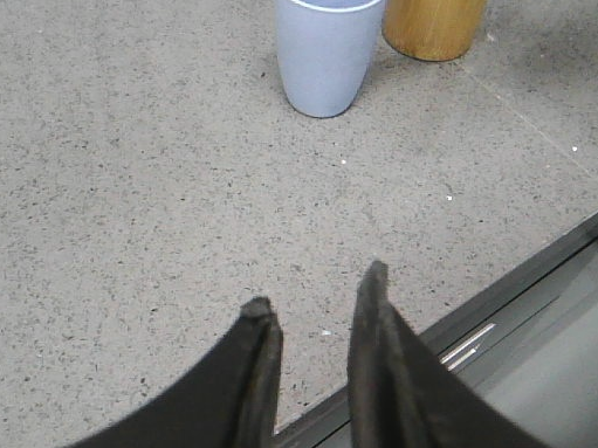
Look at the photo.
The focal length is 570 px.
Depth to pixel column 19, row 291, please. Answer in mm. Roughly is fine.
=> 351 millimetres.
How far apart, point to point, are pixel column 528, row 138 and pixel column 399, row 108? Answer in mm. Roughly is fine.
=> 103 millimetres.
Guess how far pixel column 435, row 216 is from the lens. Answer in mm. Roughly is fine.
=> 395 millimetres.
